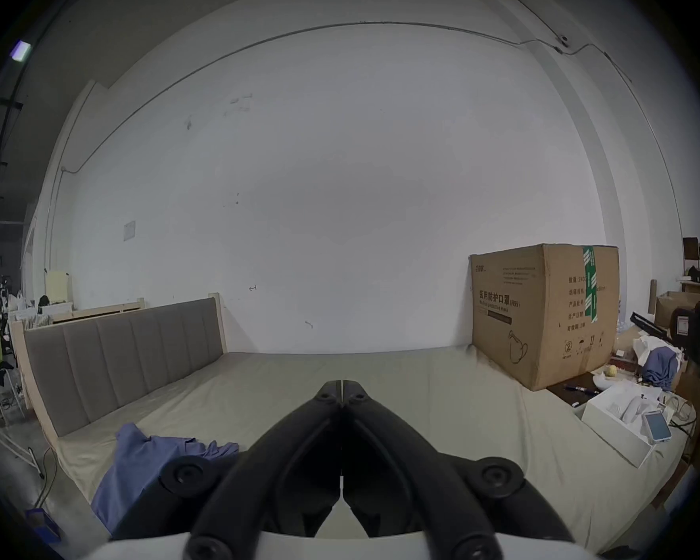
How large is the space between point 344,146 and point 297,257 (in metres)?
0.72

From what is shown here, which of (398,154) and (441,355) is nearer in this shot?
(441,355)

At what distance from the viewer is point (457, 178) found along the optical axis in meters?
1.14

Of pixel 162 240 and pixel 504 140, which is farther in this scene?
pixel 162 240

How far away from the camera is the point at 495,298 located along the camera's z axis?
2.914 feet

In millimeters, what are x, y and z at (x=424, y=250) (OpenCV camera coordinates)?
(403, -159, 1172)

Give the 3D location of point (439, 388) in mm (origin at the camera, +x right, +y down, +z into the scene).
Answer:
(324, 388, 707)

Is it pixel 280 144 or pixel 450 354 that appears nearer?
pixel 450 354

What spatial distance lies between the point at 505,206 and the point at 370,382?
4.094ft

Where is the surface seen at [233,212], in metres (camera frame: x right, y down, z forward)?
(-0.735, -0.430, 1.260)

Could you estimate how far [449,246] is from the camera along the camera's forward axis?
1159 millimetres

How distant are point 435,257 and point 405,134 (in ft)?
2.52

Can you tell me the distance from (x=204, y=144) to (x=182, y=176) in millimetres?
294

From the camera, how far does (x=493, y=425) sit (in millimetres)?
444

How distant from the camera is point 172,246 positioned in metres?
1.30

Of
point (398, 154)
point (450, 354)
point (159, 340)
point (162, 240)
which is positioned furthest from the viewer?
point (162, 240)

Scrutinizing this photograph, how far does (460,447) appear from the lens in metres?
0.40

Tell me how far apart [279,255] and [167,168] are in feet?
4.46

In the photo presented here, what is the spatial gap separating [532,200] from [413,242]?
0.91m

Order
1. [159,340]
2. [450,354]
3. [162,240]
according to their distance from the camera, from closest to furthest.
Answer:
[159,340] < [450,354] < [162,240]

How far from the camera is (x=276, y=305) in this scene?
124.8 cm

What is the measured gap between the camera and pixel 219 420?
53.9 centimetres

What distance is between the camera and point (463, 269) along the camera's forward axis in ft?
3.79
